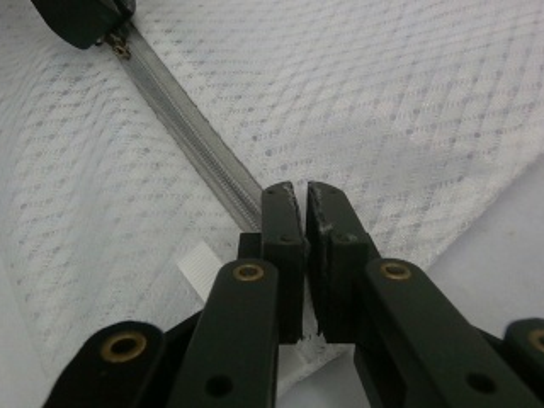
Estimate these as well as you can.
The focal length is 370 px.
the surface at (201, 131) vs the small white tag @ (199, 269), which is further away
surface at (201, 131)

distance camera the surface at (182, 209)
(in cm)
10.6

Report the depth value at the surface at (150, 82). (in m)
0.143

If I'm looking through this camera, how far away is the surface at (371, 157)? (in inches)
4.5

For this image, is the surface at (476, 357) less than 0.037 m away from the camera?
no

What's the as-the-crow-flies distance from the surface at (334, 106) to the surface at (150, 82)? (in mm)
71

